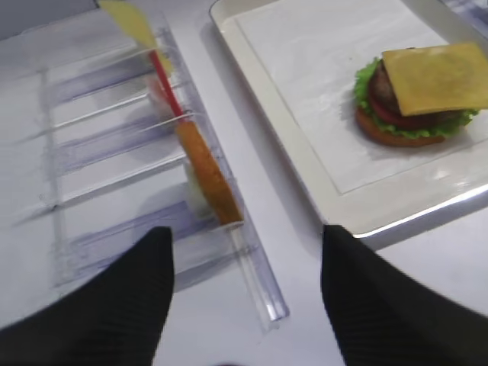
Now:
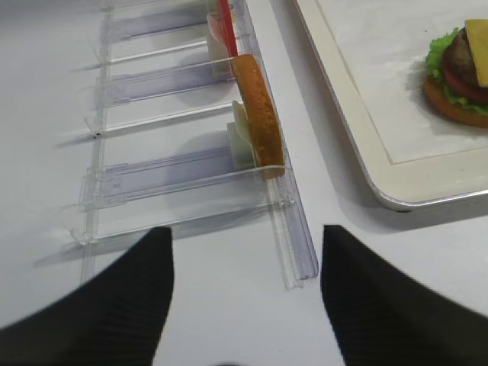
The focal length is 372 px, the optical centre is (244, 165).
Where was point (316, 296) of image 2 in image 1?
[292, 335]
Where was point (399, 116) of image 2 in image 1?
[339, 146]
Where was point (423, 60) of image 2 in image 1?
[352, 88]
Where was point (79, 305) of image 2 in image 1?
on the gripper
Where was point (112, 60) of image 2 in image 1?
[56, 125]
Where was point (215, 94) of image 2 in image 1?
[167, 147]
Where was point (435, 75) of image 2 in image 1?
[364, 106]
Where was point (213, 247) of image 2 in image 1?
[189, 305]
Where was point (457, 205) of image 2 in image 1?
[400, 224]
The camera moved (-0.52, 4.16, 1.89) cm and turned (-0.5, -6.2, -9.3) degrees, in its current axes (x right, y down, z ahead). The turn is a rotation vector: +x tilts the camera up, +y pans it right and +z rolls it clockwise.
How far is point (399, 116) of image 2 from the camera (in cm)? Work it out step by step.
Match in image 1: (339, 146)
Lens distortion: small
Without the rotation = (339, 146) rotated by (0.5, 6.2, 9.3) degrees = (385, 162)
Parallax in y = 162 - 116 = 46 px
Pixels from centre = 162 - 165 = -3 px
Depth = (focal length * move down - pixels from centre * move ahead) / parallax = (372 * 4.16 - (-3) * 1.89) / 46 = (1547.52 - (-5.67)) / 46 = 1553.19 / 46 = 33.8 cm
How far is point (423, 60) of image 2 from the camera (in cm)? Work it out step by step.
Match in image 1: (352, 88)
Lens distortion: small
Without the rotation = (352, 88) rotated by (0.5, 6.2, 9.3) degrees = (409, 104)
Parallax in y = 104 - 60 = 44 px
Pixels from centre = 104 - 165 = -61 px
Depth = (focal length * move down - pixels from centre * move ahead) / parallax = (372 * 4.16 - (-61) * 1.89) / 44 = (1547.52 - (-115.29)) / 44 = 1662.81 / 44 = 37.8 cm
